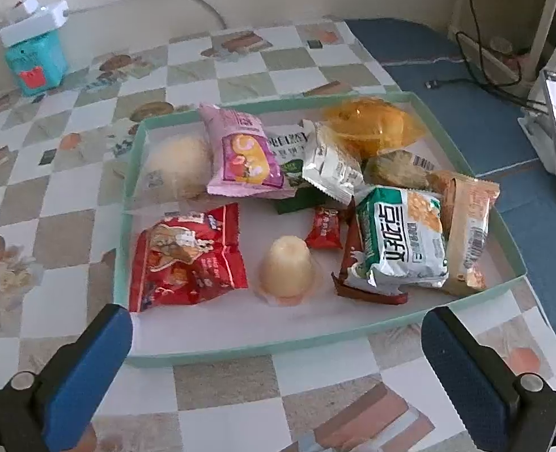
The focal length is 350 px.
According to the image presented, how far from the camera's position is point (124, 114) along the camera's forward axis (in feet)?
1.226

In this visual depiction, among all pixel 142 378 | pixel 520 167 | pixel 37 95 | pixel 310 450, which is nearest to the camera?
pixel 310 450

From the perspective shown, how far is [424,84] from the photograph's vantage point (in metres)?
0.408

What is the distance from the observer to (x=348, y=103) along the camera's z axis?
29.5cm

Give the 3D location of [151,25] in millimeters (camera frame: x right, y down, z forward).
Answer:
(-204, -320, 466)

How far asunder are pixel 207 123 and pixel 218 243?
10.8cm

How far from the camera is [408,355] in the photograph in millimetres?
217

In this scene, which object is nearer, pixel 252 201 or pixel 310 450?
pixel 310 450

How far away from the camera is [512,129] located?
36.3 cm

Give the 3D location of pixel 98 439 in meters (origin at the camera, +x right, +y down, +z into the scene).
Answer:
(-0.118, 0.145, 0.179)

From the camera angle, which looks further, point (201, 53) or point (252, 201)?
point (201, 53)

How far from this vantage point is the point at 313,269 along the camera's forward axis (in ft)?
0.831

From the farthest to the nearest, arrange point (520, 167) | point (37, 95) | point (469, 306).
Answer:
1. point (37, 95)
2. point (520, 167)
3. point (469, 306)

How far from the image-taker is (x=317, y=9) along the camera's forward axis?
0.515m

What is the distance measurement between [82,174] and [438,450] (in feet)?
1.274

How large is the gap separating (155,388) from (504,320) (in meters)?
0.261

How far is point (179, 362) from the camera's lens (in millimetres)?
203

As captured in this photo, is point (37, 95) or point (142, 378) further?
point (37, 95)

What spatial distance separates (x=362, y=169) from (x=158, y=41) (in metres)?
0.414

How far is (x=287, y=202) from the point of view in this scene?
0.922ft

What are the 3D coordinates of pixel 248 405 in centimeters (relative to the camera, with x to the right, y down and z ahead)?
(-1.8, 11.4, 19.9)

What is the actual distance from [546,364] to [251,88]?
0.417m

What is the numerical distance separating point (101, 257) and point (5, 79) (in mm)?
474
